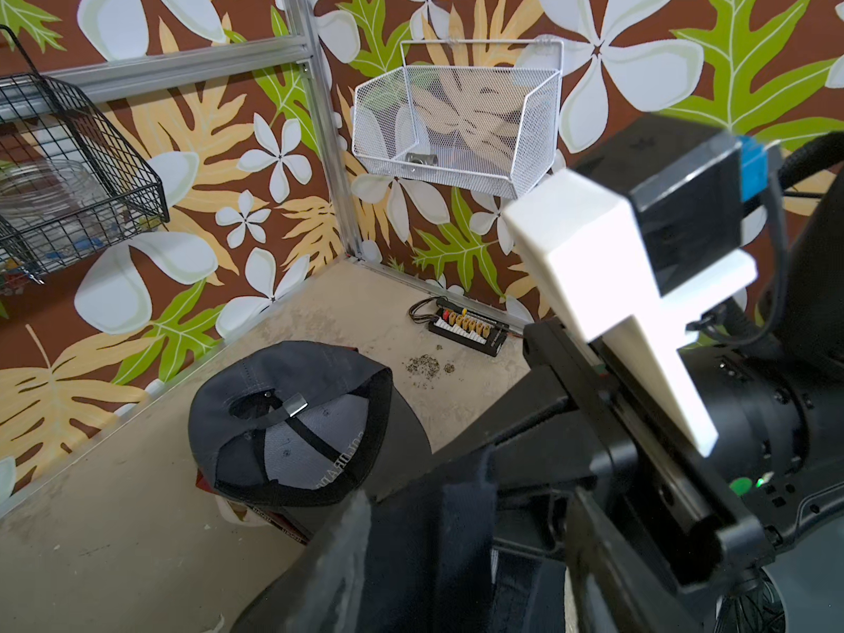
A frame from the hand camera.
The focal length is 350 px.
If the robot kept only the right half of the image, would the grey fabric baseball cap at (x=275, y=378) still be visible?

no

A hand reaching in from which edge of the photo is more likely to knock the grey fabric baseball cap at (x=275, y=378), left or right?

left

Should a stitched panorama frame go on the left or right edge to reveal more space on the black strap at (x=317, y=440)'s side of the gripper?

left

